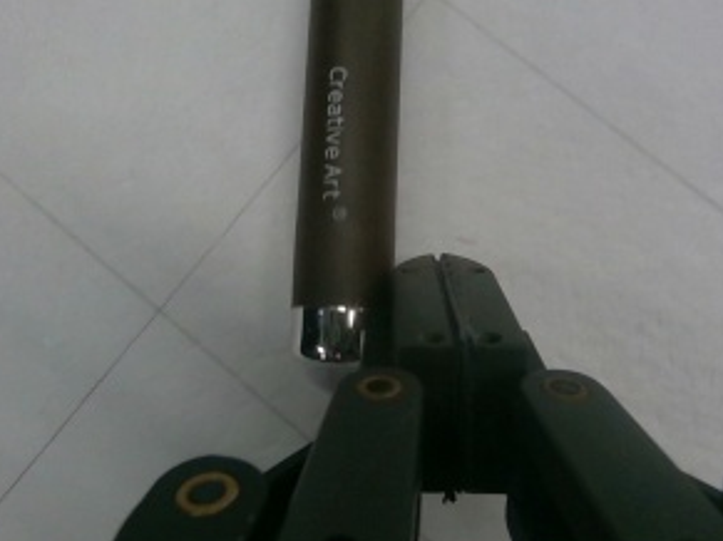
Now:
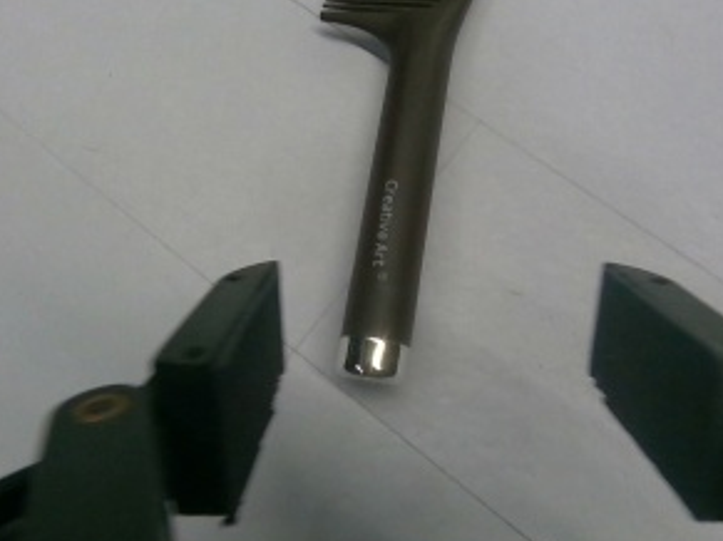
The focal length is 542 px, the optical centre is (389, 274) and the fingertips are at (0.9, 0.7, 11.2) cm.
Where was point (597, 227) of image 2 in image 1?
[586, 150]
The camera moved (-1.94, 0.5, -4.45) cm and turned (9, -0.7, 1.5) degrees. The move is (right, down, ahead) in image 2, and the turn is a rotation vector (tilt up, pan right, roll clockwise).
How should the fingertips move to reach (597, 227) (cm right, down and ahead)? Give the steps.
In image 1: (586, 150)
Lens distortion: small
Without the rotation = (586, 150) rotated by (-9, 0.7, -1.5) degrees = (587, 232)
Disparity in x = 587 - 597 = -10 px
Pixels from centre = 587 - 389 = 198 px
Depth = (focal length · move right - pixels from centre · move ahead) / disparity = (542 · (-1.94) - 198 · (-4.45)) / (-10) = (-1051.48 - (-881.1)) / (-10) = -170.38 / (-10) = 17.0 cm
Right of the camera = (x - centre x) · depth / focal length = (597 - 389) · 17.0 / 542 = 6.5 cm
Down from the camera = (y - centre y) · depth / focal length = (227 - 274) · 17.0 / 542 = -1.5 cm
Offset = (right, down, depth) - fingertips = (6.5, -1.5, 17.0) - (0.9, 0.7, 11.2) = (5.6, -2.2, 5.8) cm
Between the fingers? no
